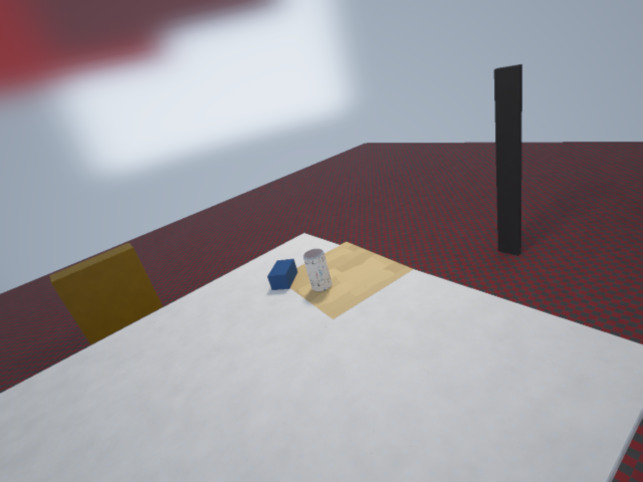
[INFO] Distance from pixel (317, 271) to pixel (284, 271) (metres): 0.139
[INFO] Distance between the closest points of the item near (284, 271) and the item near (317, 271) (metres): 0.076
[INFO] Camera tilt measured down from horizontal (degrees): 25
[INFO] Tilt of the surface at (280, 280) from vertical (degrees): 2
